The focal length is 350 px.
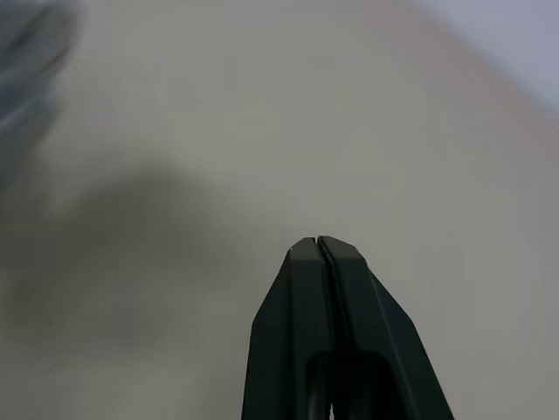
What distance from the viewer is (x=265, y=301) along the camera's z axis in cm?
7.0

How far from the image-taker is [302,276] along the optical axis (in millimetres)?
71

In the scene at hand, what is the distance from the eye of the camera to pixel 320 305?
0.213 feet

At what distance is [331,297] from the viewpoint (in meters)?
0.070
